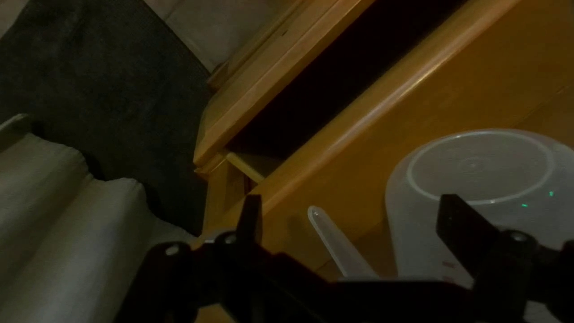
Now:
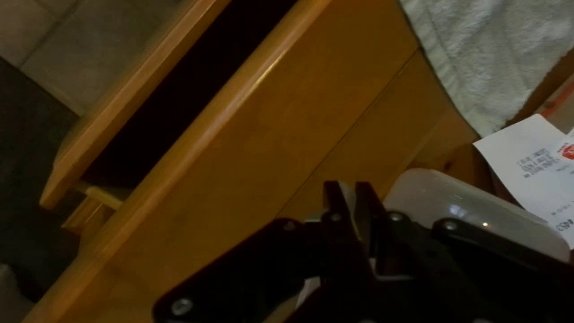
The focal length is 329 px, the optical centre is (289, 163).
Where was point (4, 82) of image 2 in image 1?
[152, 32]
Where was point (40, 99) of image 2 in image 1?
[177, 50]
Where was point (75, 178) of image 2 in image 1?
[221, 145]
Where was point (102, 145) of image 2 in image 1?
[245, 121]
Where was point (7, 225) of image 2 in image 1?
[144, 153]
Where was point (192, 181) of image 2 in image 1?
[325, 176]
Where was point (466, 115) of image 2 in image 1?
out of view
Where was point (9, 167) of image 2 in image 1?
[149, 105]
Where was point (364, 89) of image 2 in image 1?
[510, 110]
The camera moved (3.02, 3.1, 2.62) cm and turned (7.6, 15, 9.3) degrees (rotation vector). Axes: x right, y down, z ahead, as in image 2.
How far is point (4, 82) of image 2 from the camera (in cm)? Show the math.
Match in image 1: (152, 32)
Lens distortion: small
Without the rotation = (152, 32) rotated by (-7.6, -15, -9.3) degrees = (25, 97)
Parallax in x = 25 − 4 = 21 px
Pixels from centre = 25 − 289 = -264 px
Depth = (focal length × move right − pixels from centre × move ahead) / parallax = (329 × 3.02 − (-264) × 2.62) / 21 = (993.58 − (-691.68)) / 21 = 1685.26 / 21 = 80.3 cm
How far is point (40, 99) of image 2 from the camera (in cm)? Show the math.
Match in image 1: (177, 50)
Lens distortion: small
Without the rotation = (177, 50) rotated by (-7.6, -15, -9.3) degrees = (59, 113)
Parallax in x = 59 − 40 = 19 px
Pixels from centre = 59 − 289 = -230 px
Depth = (focal length × move right − pixels from centre × move ahead) / parallax = (329 × 3.02 − (-230) × 2.62) / 19 = (993.58 − (-602.6)) / 19 = 1596.18 / 19 = 84.0 cm
